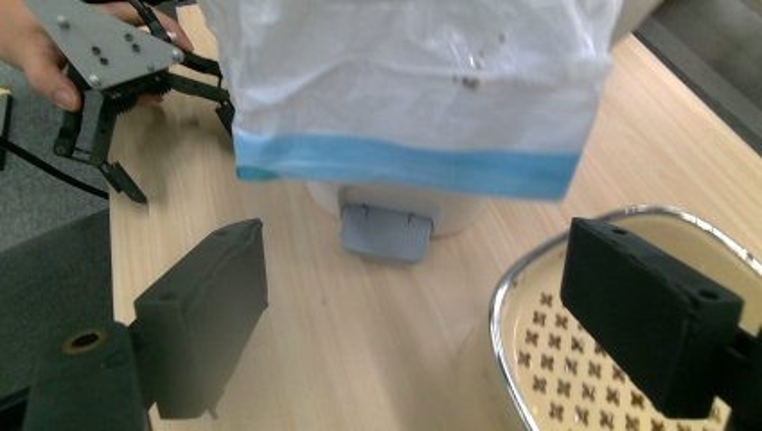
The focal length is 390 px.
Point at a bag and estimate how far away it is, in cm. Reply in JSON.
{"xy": [421, 94], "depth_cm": 14.1}
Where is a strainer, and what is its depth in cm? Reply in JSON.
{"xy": [572, 392], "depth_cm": 18.0}
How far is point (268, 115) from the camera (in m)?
0.161
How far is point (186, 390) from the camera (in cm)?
6.6
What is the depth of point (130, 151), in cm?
36.3
